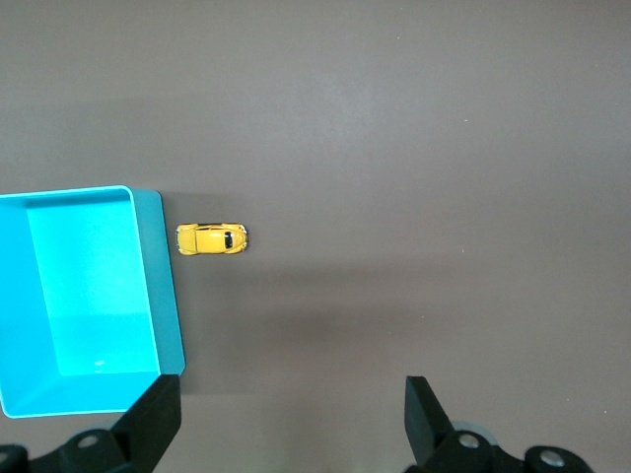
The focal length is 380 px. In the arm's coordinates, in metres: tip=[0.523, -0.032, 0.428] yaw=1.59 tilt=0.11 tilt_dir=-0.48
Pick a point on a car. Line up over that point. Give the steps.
Car: at (198, 238)
Where the gripper would land: (327, 228)
Gap right in the image ≈ -0.190 m
Gap up in the image ≈ -0.008 m
Image right, in the arm's axes = (cos(yaw), sin(yaw)) = (cos(1.59), sin(1.59)) = (-0.019, 1.000)
Image up, in the arm's axes = (-sin(yaw), cos(yaw)) = (-1.000, -0.019)
Move = gap right × image right + gap up × image up = -0.190 × (-0.019, 1.000) + (-0.008) × (-1.000, -0.019) = (0.012, -0.190) m
New position = tip + move = (0.523, -0.032) + (0.012, -0.190) = (0.535, -0.222) m
Length of the move = √(0.012² + (-0.190)²) = 0.190 m
Lined up before moving (within 0.02 m)? 0.190 ≥ 0.02, so no
